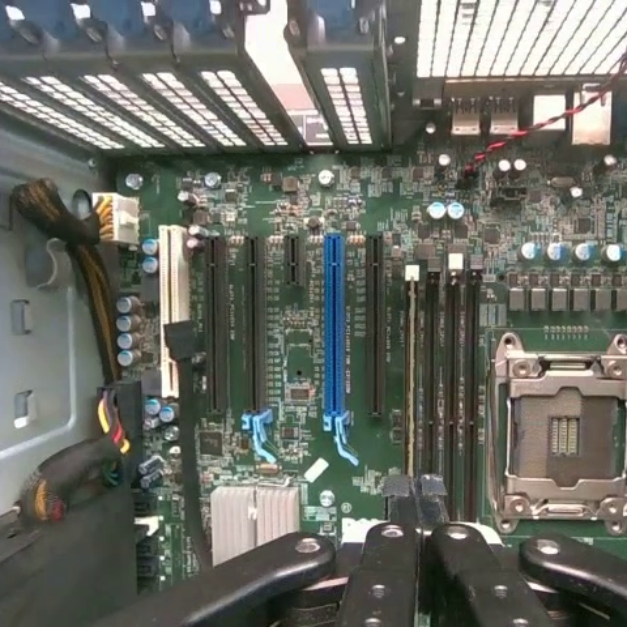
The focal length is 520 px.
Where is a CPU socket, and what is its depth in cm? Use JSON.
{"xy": [571, 417], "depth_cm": 26.0}
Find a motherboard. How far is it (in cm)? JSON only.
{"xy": [402, 314], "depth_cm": 26.4}
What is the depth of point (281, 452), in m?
0.272
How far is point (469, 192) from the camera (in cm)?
26.0
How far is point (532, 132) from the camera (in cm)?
23.5
